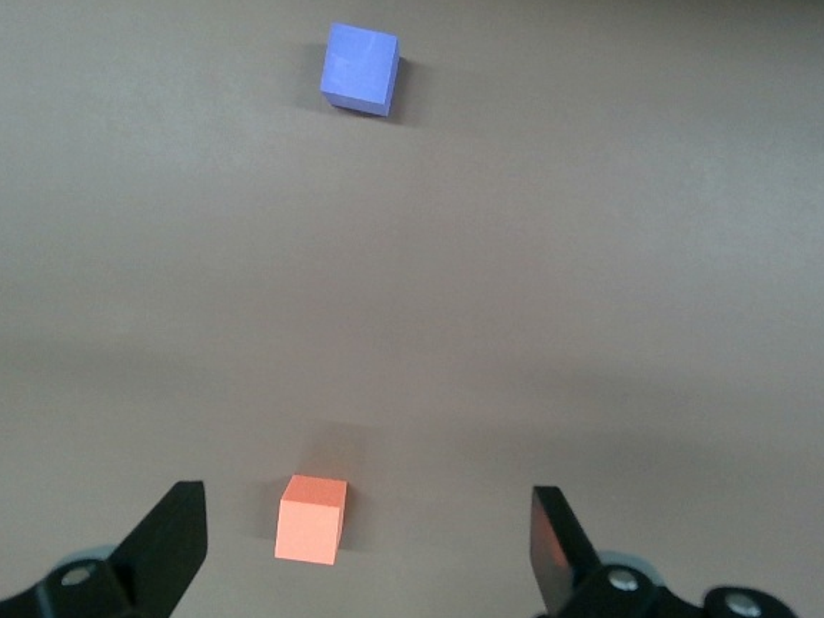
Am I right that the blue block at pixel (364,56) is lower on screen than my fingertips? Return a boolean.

False

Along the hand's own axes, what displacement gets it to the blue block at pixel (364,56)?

Left: 2.7 centimeters, up: 23.2 centimeters, forward: 35.9 centimeters

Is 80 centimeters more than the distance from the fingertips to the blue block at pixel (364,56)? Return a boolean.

True

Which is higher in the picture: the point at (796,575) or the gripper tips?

The gripper tips

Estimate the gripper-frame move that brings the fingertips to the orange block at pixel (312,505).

Left: 8.4 centimeters, down: 19.7 centimeters, forward: 37.2 centimeters

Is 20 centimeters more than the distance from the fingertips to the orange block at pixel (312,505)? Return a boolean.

False

